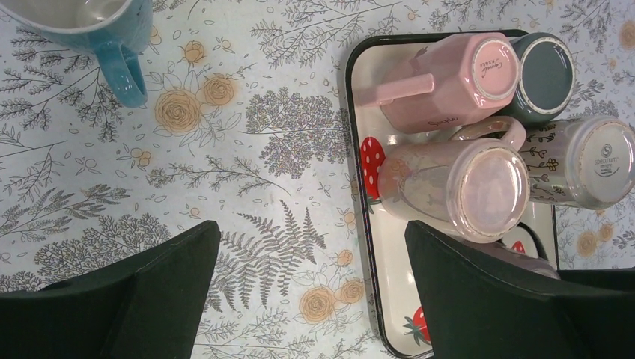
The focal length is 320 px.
If a robot sorting these two by position mixed up its rule and ordered them right-to-left instead of left-to-right, which comes first, the dark mug located at (x=543, y=93) or the blue mug located at (x=102, y=28)? The dark mug.
Which direction, as seen by the camera, would carry the pink mug located at (x=442, y=91) away from the blue mug located at (x=102, y=28) rather than toward it: left or right? Right.
If the robot kept only the right half of the image, would the pink mug located at (x=442, y=91) still be visible? Yes.
